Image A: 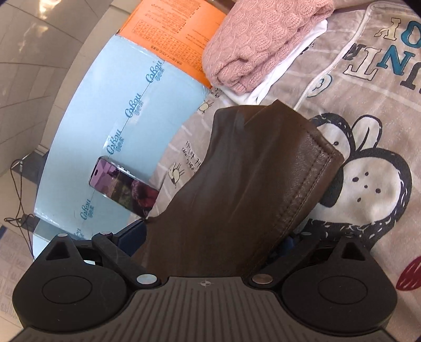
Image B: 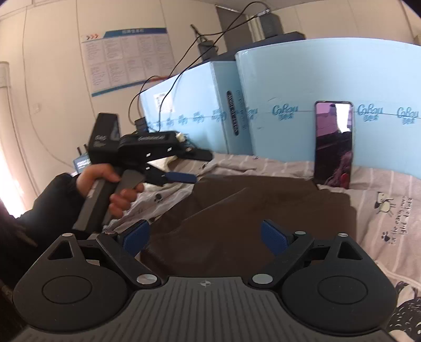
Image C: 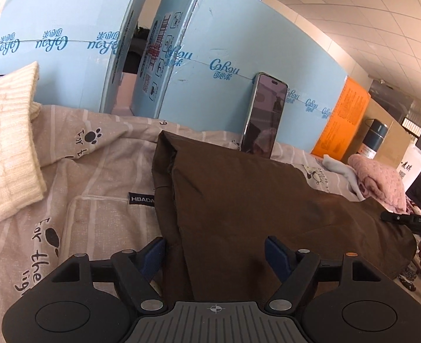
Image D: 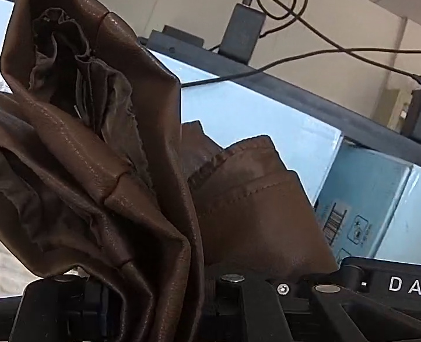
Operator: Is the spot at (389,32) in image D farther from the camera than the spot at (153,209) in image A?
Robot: yes
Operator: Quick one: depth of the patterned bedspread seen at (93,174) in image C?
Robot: 7.8 in
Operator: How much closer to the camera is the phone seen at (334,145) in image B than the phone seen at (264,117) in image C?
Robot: 3.3 in
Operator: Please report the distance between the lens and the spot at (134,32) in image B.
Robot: 72.5 in
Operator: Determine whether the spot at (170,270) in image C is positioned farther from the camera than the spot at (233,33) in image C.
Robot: no
